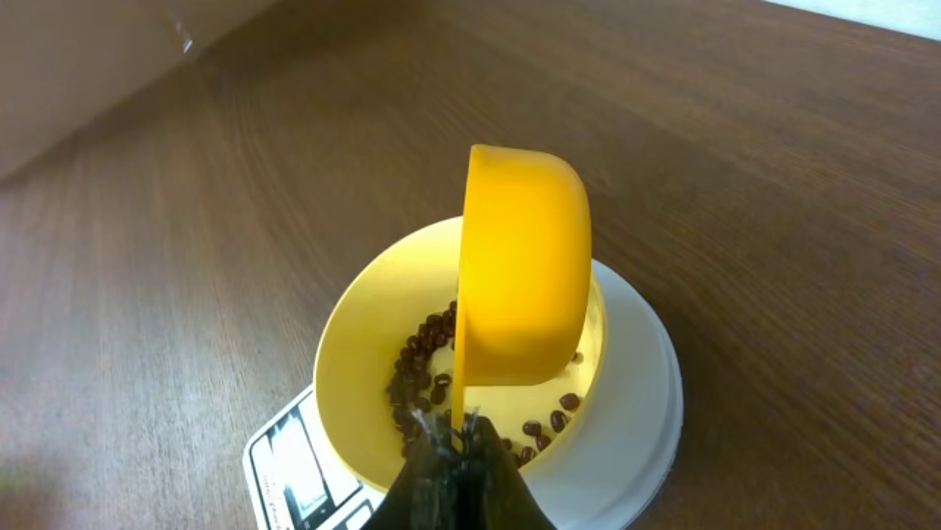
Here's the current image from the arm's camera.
Q1. The scoop: how long, in m?
A1. ~0.056m

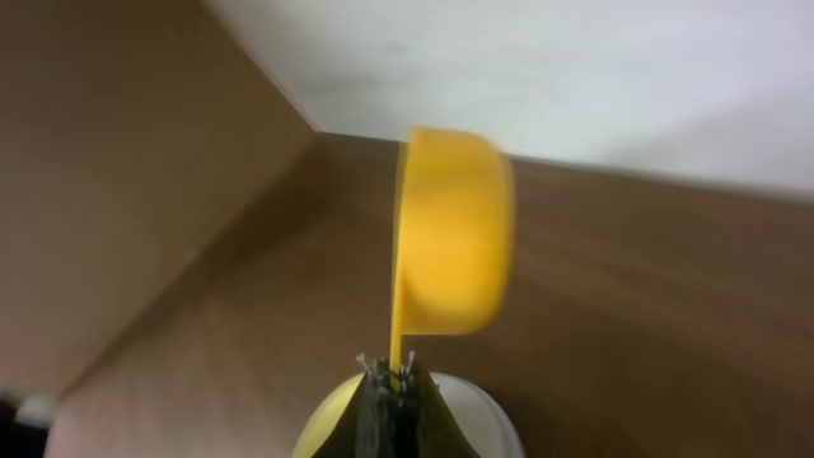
Q2. The yellow-orange scoop at (455, 197): how long, in m?
A2. ~0.056m

